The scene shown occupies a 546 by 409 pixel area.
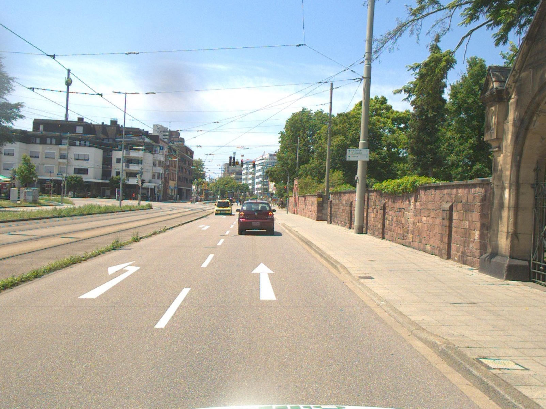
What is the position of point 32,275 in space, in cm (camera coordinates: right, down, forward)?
(-443, 125, 1017)

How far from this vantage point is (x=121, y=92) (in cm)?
4983

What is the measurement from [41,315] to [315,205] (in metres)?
36.5

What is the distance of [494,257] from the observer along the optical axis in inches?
447

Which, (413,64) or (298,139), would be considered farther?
(298,139)

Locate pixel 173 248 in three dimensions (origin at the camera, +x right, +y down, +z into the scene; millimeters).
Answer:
(-3018, 1274, 16788)

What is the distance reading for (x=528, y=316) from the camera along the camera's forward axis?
23.7 ft

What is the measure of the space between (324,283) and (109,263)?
5410mm

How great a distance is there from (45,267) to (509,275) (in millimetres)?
9097

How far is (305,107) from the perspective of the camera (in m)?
79.8

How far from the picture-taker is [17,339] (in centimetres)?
601

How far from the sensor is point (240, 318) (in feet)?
23.5

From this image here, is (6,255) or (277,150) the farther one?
(277,150)

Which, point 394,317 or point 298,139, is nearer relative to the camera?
point 394,317

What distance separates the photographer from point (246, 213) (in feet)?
77.8

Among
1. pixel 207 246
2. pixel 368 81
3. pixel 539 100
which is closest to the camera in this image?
pixel 539 100

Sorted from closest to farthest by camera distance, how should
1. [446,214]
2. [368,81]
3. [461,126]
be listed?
[446,214], [368,81], [461,126]

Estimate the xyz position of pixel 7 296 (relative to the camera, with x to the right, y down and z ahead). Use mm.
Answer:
(-4116, 1358, 8552)

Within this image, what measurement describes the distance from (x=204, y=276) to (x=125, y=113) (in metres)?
41.9

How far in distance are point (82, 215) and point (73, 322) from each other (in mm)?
29542

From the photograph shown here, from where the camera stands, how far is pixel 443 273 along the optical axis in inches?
447

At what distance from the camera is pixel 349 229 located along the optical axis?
2601cm

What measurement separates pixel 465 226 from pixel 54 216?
78.0 ft
